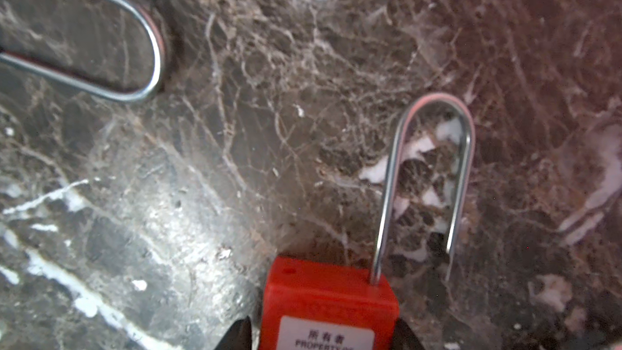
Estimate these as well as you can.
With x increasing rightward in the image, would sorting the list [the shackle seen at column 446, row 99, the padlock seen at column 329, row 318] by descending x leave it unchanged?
yes

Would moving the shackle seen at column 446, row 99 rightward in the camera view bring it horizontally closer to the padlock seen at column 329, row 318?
no

